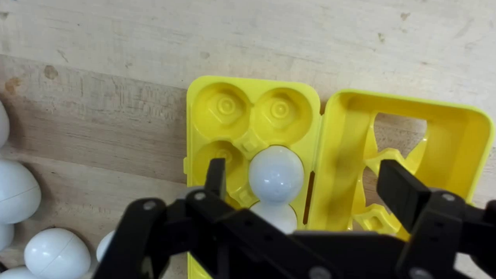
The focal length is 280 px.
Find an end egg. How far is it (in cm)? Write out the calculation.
Pixel: (276, 174)
Edge pixels: (276, 145), (276, 203)
Apparent size = 203 - 145 = 58 px
Real size ≈ 4.5 cm
Depth = focal length × real size / apparent size = 280 × 4.5 / 58 = 21.7 cm
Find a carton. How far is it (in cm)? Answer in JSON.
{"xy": [252, 85], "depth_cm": 21.2}
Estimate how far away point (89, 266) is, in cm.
30.5
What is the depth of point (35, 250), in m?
0.271
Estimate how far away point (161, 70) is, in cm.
24.3
